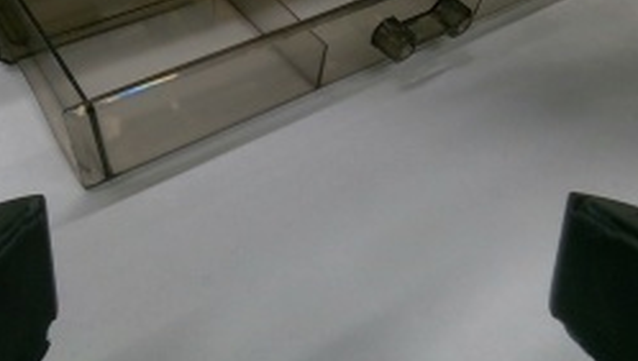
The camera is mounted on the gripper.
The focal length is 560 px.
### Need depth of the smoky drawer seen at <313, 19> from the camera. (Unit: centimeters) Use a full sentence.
The estimated depth of the smoky drawer seen at <313, 19> from the camera is 15.7 cm.

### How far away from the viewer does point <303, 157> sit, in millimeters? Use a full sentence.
The depth of point <303, 157> is 164 mm.

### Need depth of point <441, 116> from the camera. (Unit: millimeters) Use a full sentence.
From the viewpoint of this photo, point <441, 116> is 183 mm away.

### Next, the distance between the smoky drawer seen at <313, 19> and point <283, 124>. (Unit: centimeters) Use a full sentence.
Measured point to point, the smoky drawer seen at <313, 19> and point <283, 124> are 3.3 cm apart.

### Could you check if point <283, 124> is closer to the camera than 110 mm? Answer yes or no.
no

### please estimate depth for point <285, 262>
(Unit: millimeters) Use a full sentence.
Point <285, 262> lies at roughly 141 mm from the camera.

